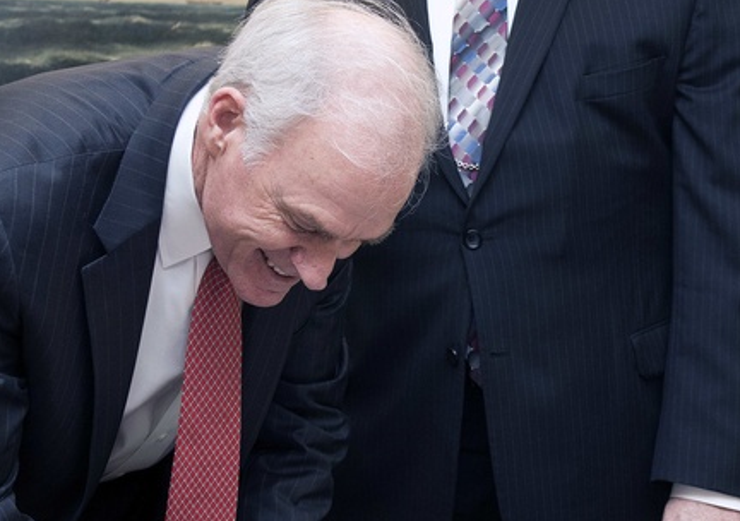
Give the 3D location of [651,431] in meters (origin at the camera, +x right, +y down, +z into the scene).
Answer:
(0.37, 0.22, 2.19)

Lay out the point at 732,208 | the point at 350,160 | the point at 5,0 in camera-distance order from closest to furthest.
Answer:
the point at 350,160, the point at 732,208, the point at 5,0

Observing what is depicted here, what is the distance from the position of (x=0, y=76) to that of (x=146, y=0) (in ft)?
1.06

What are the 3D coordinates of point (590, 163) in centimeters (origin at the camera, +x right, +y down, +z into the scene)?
(28, -12, 215)

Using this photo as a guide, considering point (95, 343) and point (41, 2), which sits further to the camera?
point (41, 2)

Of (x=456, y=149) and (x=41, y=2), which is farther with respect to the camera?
(x=41, y=2)

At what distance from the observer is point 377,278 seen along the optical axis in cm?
217

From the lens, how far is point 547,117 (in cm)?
214

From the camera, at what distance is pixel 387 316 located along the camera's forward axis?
2.16 meters

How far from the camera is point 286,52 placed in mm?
1544

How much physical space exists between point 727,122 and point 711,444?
0.42 m

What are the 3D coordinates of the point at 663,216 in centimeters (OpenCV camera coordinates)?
(39, -6, 222)

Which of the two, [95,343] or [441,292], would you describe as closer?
[95,343]

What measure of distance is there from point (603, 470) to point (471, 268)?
315 mm

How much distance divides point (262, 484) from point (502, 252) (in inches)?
18.1

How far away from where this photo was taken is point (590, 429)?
2152mm

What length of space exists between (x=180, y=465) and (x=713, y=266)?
2.61ft

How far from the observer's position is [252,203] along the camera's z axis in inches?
61.5

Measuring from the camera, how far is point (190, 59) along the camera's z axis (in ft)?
5.92

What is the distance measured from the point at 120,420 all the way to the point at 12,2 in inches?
70.2

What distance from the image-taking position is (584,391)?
7.04 ft

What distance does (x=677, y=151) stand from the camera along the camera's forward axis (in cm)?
218

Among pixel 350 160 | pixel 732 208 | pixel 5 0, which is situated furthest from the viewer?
pixel 5 0
